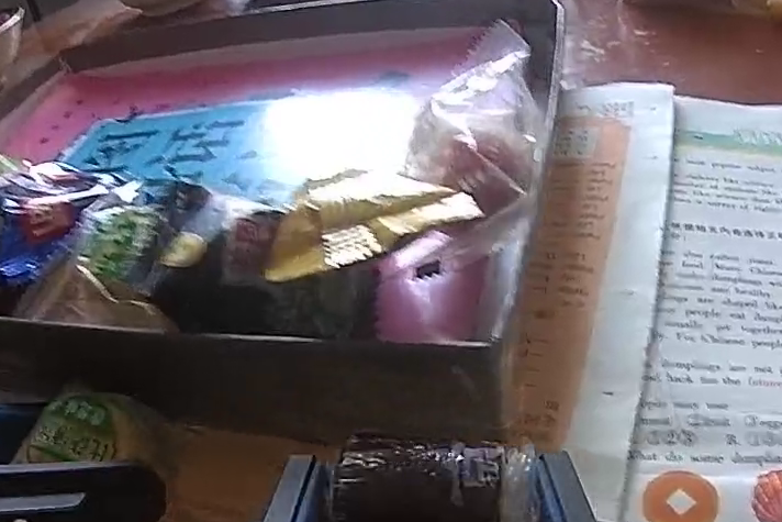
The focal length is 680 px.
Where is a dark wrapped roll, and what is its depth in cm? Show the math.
Position in the image: (419, 501)
Edge pixels: (331, 509), (514, 517)
Apparent size = √((514 - 331)² + (517 - 509)²) = 183 px
Actual size ≈ 3.1 cm
Depth = focal length × actual size / apparent size = 680 × 3.1 / 183 = 11.5 cm
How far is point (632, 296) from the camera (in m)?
0.193
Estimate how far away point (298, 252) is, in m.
0.126
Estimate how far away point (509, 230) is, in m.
0.177
